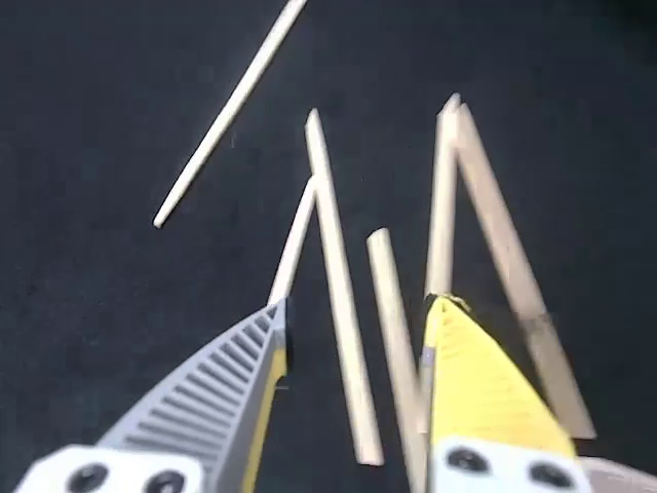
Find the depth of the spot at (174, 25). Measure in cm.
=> 27.1
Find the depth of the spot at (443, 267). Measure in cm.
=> 24.8
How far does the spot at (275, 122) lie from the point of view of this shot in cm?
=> 26.0
